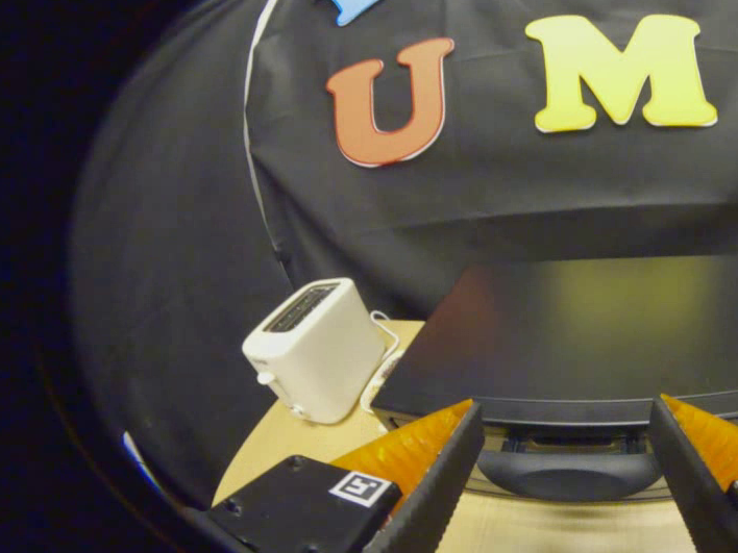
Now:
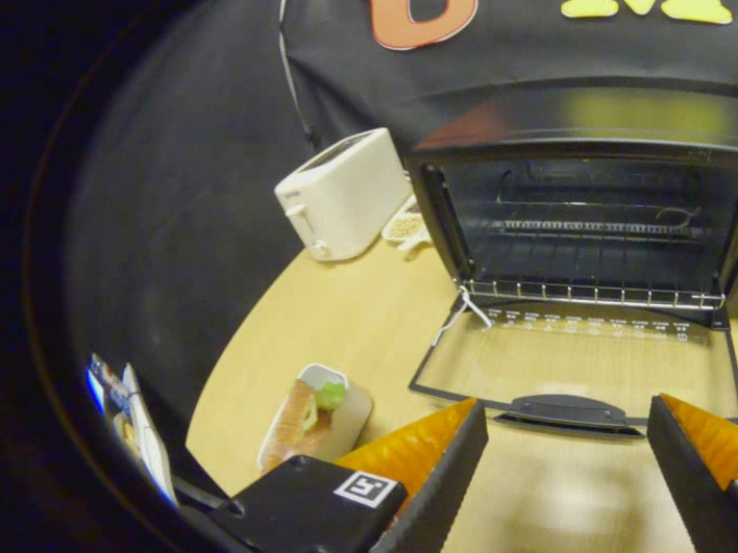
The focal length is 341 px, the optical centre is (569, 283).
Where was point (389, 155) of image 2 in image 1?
[357, 313]
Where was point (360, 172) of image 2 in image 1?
[327, 337]
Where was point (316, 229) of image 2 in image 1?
[290, 394]
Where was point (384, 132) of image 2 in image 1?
[349, 285]
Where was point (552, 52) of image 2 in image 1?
[528, 177]
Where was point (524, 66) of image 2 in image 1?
[497, 194]
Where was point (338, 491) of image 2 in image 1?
on the gripper
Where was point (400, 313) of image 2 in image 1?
hidden
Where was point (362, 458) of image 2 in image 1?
on the gripper
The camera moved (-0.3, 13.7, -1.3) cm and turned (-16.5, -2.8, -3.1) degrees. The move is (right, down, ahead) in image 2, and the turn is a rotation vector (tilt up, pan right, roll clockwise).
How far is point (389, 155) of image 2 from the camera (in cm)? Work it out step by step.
Match in image 1: (357, 313)
Lens distortion: too large to triangulate
Depth by eye ≈ 45.8 cm
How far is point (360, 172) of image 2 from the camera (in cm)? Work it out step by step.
Match in image 1: (327, 337)
Lens distortion: too large to triangulate
Depth by eye ≈ 39.4 cm
